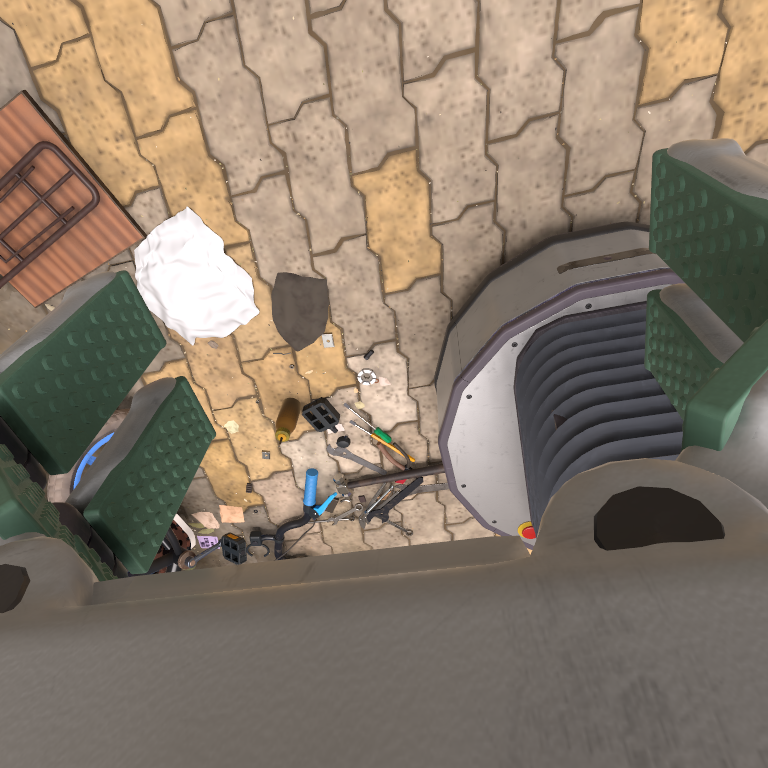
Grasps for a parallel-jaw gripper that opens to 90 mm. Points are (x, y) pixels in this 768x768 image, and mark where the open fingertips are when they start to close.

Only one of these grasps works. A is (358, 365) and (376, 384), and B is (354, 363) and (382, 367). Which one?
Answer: A

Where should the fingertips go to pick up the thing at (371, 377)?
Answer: [[353, 372], [381, 376]]

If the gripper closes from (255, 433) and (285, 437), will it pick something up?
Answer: No

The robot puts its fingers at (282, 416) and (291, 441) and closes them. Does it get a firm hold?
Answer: Yes

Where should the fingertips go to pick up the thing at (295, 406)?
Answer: [[272, 424], [296, 431]]

